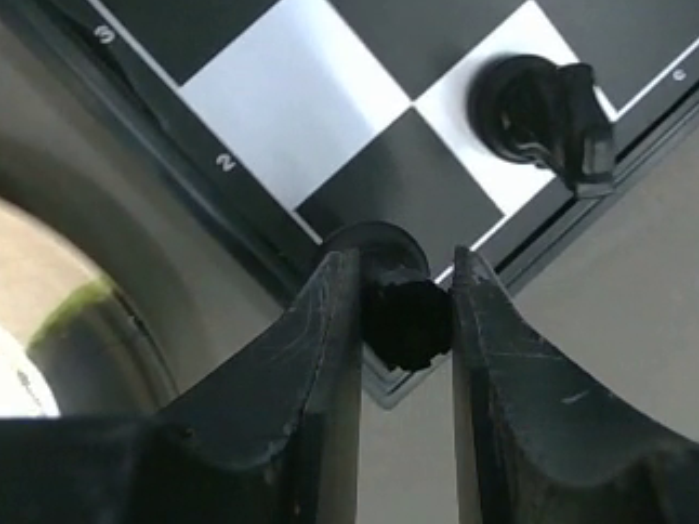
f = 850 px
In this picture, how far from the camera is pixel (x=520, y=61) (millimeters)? It's about 180 millimeters away.
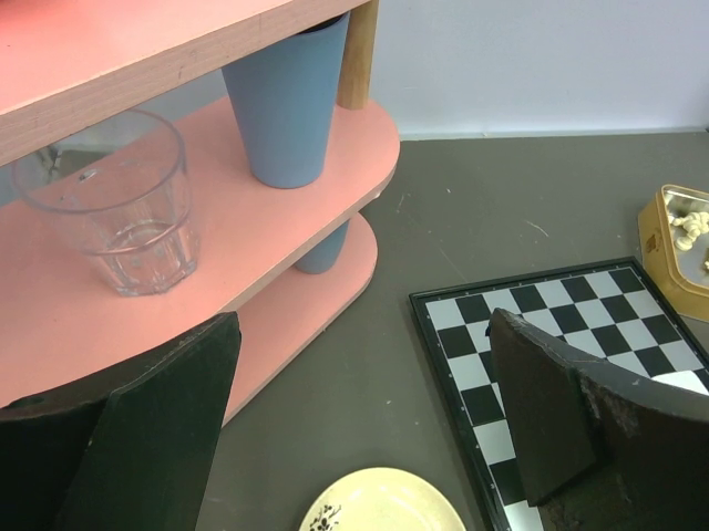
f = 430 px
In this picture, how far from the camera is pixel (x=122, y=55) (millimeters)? It's about 143 millimeters away.
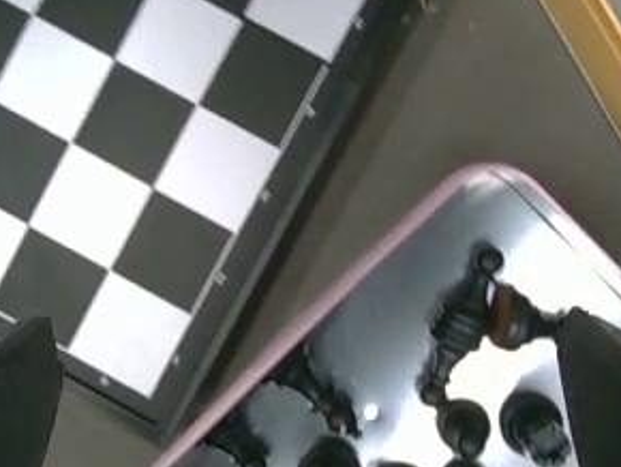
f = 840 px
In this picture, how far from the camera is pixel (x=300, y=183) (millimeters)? It's about 314 millimeters away.
